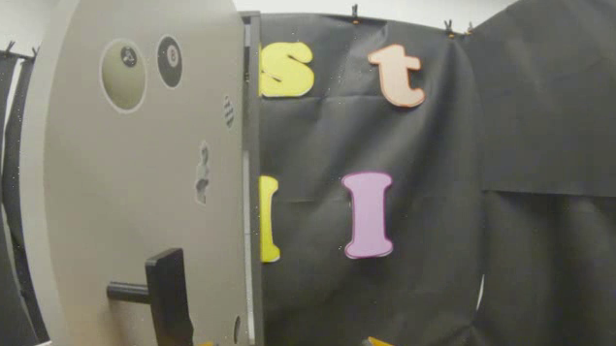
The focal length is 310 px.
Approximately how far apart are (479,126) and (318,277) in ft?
2.659

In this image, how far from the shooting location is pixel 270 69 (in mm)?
1012

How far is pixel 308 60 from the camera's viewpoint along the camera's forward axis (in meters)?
1.016

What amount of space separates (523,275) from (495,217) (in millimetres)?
236

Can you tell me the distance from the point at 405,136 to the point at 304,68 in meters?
0.419

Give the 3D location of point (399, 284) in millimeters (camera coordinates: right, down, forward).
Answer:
(312, 409, 944)

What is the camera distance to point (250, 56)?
17.98 inches

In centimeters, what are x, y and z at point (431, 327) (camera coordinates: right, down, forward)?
(45.3, 59.2, 90.7)

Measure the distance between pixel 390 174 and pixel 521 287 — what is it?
1.916ft

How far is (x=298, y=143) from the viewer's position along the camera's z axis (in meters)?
0.997

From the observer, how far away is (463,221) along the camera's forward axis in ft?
3.052

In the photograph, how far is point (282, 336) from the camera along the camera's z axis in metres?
0.941

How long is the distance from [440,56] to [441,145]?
0.397 m

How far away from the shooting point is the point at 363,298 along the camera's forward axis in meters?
0.948

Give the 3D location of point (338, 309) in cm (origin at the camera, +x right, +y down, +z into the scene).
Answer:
(11.0, 51.6, 94.8)

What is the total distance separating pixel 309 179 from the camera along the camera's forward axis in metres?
0.986

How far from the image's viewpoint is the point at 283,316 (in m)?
0.947

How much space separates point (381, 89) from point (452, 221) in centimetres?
54.5
